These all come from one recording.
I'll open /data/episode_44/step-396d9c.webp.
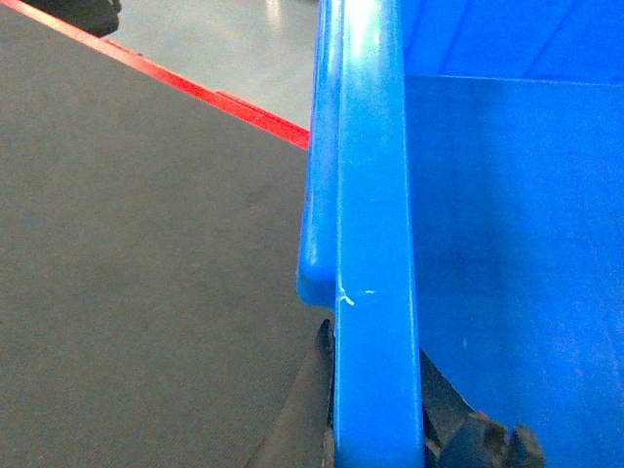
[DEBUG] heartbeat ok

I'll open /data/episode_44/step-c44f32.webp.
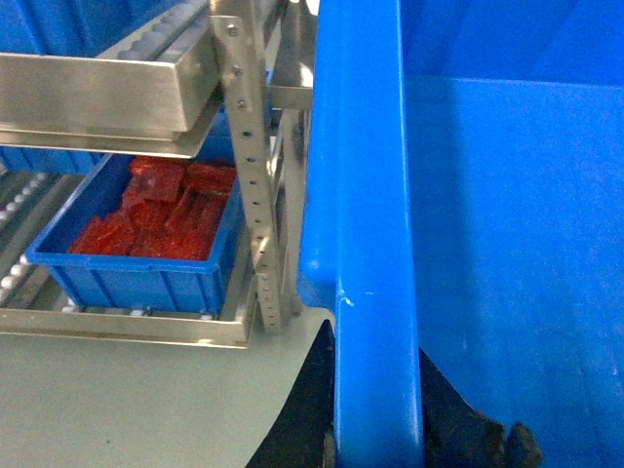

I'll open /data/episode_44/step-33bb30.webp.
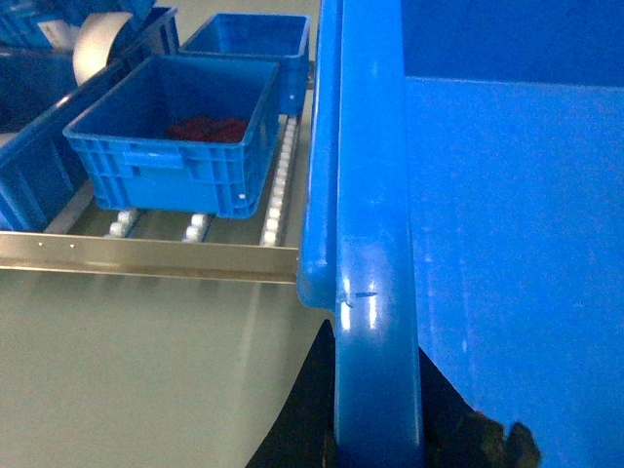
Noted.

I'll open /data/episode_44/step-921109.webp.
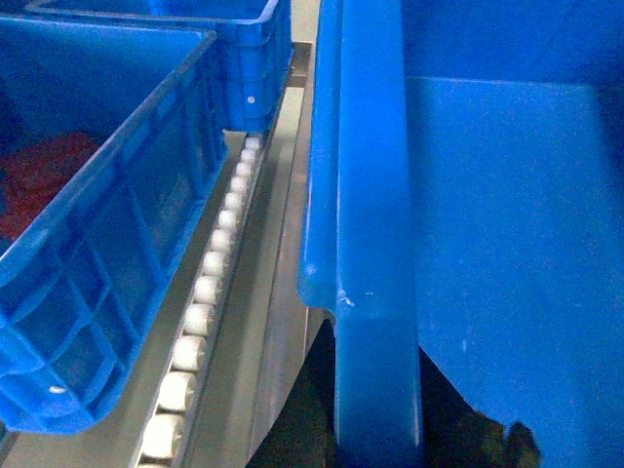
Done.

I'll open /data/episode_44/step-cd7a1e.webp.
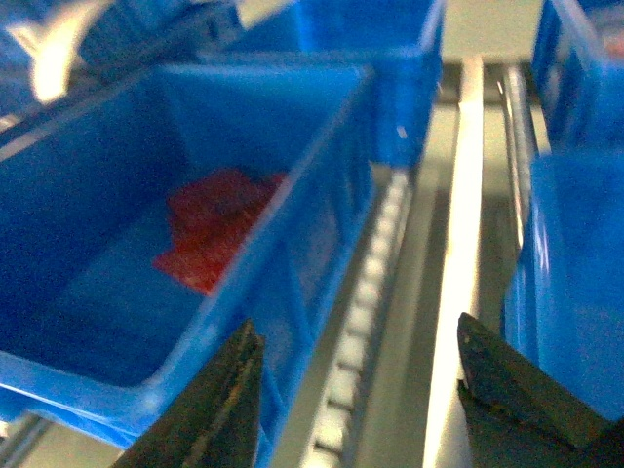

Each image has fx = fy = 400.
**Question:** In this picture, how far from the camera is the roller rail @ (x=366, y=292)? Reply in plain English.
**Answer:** 41.7 cm or so.

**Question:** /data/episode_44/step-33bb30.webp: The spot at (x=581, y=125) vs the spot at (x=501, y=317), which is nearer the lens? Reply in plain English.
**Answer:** The spot at (x=501, y=317) sits closer.

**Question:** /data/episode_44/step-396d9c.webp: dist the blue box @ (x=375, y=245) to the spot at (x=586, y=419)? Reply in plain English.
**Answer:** ~21.9 cm

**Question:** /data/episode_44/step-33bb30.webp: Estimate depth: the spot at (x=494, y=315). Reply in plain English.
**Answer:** The camera is 23.7 cm from the spot at (x=494, y=315).

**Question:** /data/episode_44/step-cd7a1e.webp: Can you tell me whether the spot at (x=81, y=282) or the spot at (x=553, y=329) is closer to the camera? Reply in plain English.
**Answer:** I'd say the spot at (x=553, y=329).

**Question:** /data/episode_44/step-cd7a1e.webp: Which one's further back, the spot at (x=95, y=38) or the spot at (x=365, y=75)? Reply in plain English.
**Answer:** The more distant is the spot at (x=95, y=38).

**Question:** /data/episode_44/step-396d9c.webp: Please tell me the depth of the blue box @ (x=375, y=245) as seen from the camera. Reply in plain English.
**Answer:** 7.5 cm or so.

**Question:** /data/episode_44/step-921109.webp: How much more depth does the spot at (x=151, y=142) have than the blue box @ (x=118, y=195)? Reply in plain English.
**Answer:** Around 4.9 cm deeper.

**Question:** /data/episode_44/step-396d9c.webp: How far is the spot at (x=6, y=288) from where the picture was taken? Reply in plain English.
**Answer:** 37.1 cm from the camera.

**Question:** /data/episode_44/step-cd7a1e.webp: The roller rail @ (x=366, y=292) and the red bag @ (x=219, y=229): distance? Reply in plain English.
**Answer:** Just about 19.0 cm.

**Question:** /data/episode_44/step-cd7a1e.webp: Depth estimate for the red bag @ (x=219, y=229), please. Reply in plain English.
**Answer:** Roughly 47.2 cm from the viewpoint.

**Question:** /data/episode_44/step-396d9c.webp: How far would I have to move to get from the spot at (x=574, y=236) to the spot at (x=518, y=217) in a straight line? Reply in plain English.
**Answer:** It comes to 3.7 cm.

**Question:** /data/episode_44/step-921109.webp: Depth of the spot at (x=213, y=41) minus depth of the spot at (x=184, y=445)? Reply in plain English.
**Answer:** Depth difference is 15.1 cm.

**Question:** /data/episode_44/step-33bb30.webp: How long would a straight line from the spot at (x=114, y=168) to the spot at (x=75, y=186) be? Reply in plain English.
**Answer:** Looks like 18.1 cm.

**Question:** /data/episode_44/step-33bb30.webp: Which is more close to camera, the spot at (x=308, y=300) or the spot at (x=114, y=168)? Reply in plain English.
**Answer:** The spot at (x=308, y=300) is in front.

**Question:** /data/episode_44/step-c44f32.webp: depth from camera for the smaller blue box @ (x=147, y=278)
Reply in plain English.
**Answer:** 79.1 cm from the camera.

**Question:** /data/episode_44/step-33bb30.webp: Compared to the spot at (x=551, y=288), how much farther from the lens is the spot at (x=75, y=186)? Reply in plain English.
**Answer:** Approximately 59.5 cm.

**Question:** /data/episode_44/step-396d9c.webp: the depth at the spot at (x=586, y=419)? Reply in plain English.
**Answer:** That's 21.6 cm.

